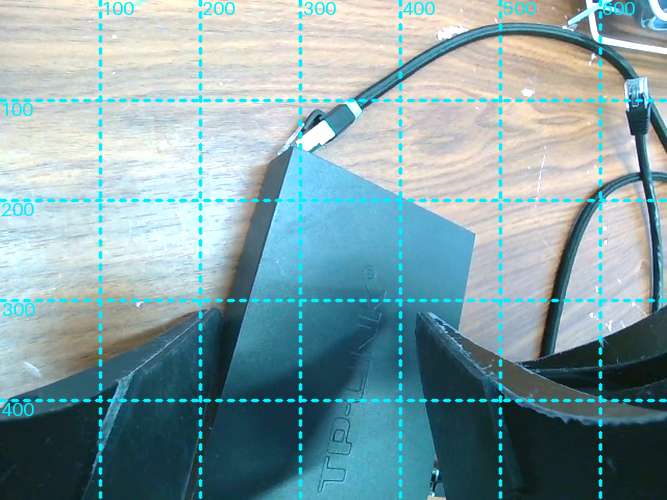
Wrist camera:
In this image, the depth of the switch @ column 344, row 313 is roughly 151mm.
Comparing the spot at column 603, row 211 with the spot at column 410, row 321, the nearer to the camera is the spot at column 410, row 321.
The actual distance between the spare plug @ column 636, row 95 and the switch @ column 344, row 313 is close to 290mm.
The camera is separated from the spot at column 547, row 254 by 263mm.
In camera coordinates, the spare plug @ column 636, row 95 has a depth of 292mm.
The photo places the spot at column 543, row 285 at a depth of 259mm.
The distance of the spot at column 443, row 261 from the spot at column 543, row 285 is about 118mm.
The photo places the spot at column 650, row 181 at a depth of 326mm.
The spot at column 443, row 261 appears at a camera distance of 179mm.
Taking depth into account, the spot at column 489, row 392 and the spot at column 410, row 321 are 87mm apart.
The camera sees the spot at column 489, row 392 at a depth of 81mm.
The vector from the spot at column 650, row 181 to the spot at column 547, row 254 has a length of 146mm.
